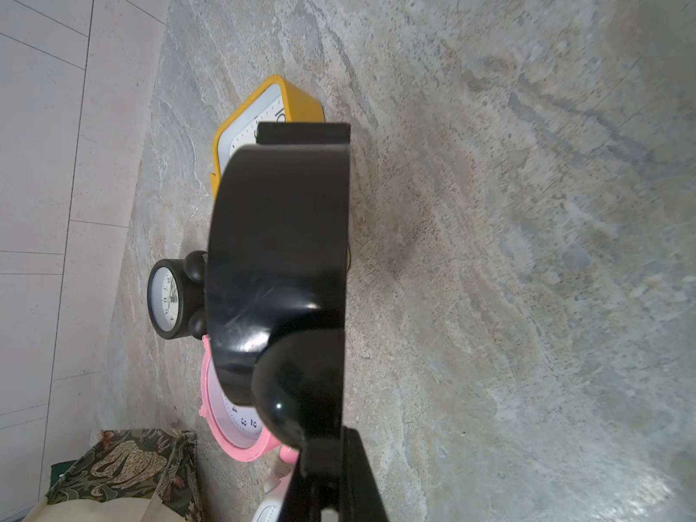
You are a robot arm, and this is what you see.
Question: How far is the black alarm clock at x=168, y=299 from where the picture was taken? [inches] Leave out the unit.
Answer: 11.6

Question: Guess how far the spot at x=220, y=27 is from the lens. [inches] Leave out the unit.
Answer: 12.5

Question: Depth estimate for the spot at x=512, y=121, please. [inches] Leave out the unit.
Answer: 6.5

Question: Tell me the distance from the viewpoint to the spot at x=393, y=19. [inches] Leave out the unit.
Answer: 8.1

